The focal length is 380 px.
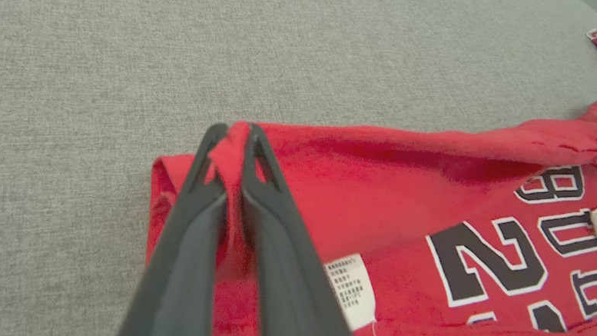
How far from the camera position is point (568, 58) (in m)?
0.414

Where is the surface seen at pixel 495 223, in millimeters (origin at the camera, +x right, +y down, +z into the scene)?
(113, 31, 245)

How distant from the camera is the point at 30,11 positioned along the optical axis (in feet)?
0.565

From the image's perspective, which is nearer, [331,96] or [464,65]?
[331,96]

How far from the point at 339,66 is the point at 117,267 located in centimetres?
18.2

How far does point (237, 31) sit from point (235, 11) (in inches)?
0.74

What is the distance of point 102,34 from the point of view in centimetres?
18.5

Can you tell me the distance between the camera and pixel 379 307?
189 mm

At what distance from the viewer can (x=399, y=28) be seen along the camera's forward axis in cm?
30.5

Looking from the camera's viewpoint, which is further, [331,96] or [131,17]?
[331,96]

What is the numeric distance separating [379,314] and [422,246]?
0.146ft

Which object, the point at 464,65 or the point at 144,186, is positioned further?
the point at 464,65

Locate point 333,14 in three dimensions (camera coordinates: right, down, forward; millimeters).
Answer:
(27, -117, 280)

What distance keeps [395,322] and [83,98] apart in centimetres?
18.1

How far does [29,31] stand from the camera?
0.547ft

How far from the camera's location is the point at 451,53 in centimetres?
31.6

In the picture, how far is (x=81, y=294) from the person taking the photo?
0.449 ft

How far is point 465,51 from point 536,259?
0.169m

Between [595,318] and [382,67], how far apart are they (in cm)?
19.2

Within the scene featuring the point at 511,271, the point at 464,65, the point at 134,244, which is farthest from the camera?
the point at 464,65

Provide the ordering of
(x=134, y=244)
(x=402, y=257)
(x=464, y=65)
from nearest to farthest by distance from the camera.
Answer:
1. (x=134, y=244)
2. (x=402, y=257)
3. (x=464, y=65)

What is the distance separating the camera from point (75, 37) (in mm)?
177

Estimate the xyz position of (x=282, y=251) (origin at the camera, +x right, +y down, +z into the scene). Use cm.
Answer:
(-0.3, 1.5, 7.2)
